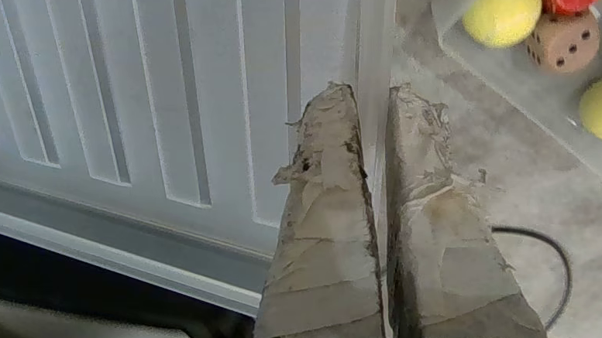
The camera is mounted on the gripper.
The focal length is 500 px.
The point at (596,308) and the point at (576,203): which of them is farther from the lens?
the point at (596,308)
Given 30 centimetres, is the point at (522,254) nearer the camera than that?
no
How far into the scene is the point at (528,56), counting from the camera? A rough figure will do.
46 centimetres
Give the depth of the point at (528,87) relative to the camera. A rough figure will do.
49 centimetres
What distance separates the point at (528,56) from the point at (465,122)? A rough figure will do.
9 centimetres
